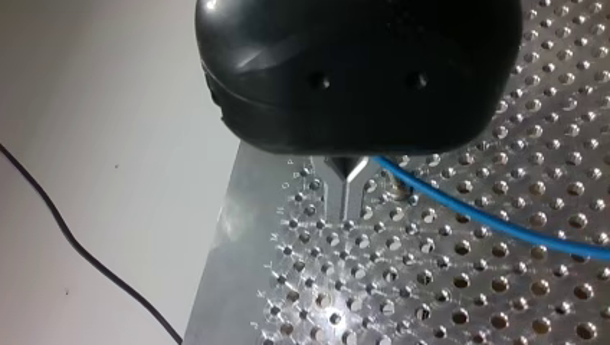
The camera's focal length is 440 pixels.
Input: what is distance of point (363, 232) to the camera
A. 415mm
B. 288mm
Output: B
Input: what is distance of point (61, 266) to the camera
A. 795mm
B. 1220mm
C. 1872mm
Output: B
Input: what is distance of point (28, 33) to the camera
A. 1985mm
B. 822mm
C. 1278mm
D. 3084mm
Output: A
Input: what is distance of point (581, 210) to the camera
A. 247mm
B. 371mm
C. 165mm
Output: A
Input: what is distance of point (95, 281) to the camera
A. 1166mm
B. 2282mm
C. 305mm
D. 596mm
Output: A
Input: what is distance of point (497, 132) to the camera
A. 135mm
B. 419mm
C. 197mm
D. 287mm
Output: D
